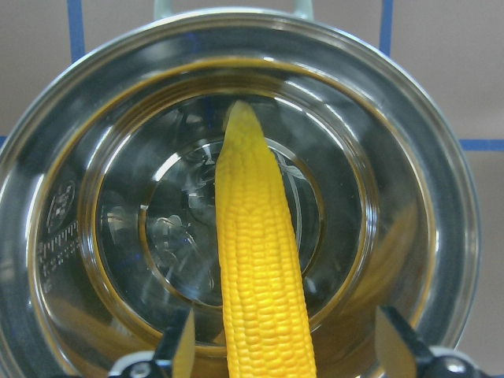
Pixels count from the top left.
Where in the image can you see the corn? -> (256, 237)
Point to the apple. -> not in frame
